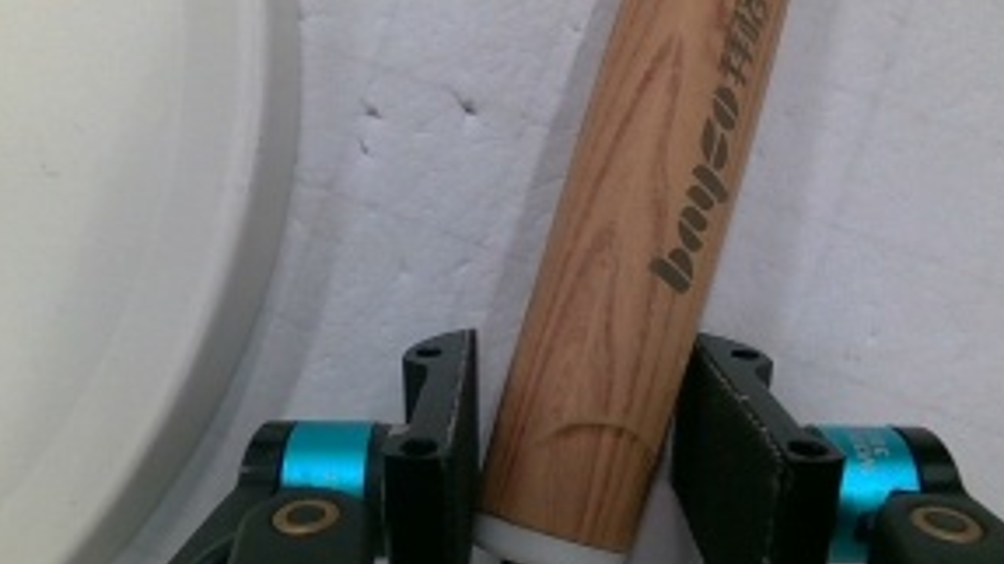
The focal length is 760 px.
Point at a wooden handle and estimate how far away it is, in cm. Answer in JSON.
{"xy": [690, 54], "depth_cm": 9.0}
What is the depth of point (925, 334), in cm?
11.0
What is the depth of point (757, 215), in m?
0.111
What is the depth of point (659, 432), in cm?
8.1
